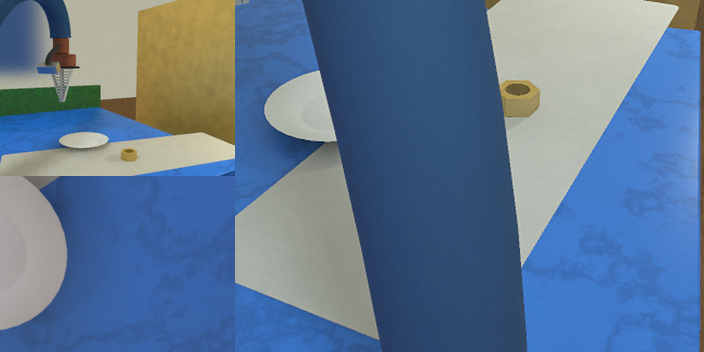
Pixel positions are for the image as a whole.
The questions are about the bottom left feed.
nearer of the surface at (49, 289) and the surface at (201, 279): the surface at (49, 289)
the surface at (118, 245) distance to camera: 24.0cm
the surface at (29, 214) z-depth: 20.2cm
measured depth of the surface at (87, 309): 26.1cm
